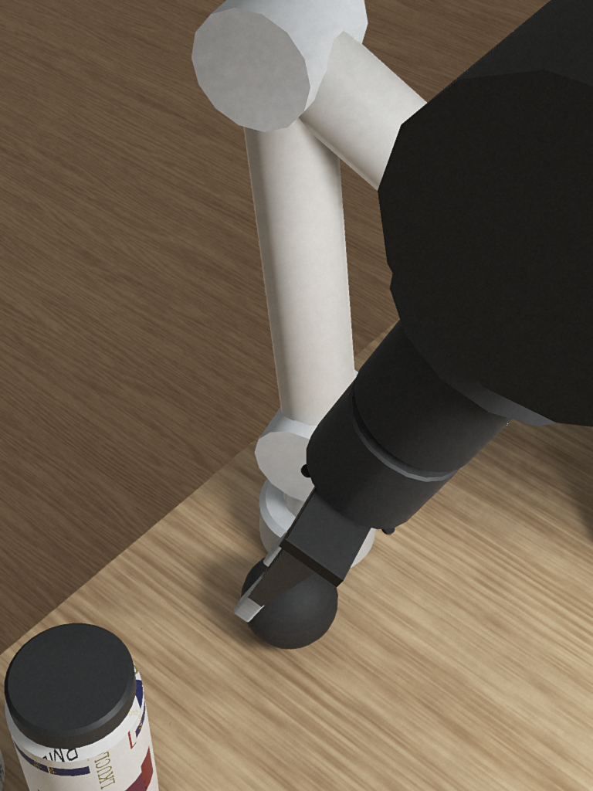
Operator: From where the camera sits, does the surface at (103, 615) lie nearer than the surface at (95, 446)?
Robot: yes
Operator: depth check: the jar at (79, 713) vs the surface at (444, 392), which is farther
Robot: the jar at (79, 713)
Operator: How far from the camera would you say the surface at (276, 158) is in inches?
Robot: 20.8 inches
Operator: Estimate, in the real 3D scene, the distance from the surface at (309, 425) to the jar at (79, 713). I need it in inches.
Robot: 8.2 inches
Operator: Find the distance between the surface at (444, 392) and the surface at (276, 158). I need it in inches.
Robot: 8.5 inches
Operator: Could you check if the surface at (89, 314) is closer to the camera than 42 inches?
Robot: no
